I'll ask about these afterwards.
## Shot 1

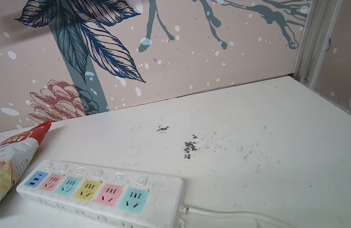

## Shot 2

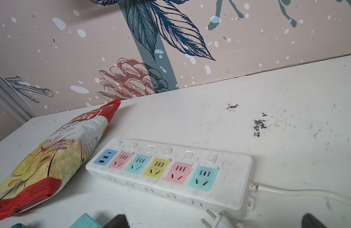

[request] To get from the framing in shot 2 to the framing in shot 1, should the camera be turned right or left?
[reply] Right
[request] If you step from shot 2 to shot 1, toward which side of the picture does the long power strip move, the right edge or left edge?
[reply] Left edge
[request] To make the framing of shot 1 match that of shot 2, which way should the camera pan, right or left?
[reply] Left
